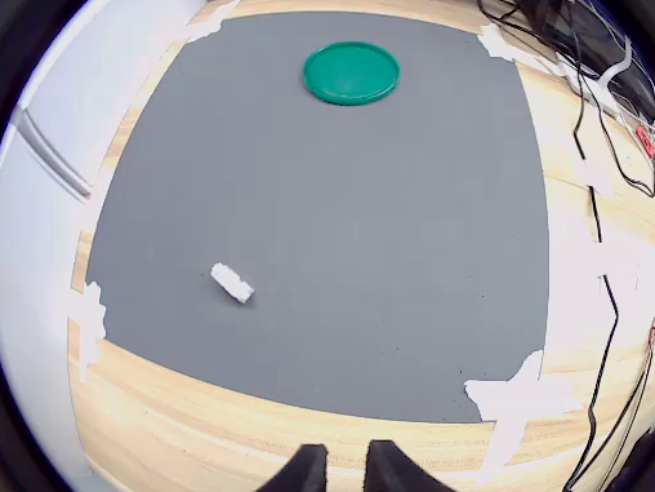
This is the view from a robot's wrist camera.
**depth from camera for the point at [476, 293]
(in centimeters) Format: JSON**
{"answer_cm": 22.8}

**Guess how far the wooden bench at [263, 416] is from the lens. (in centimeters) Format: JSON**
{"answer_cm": 21.6}

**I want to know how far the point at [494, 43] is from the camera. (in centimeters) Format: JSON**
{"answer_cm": 30.3}

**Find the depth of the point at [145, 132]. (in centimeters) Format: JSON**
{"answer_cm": 29.5}

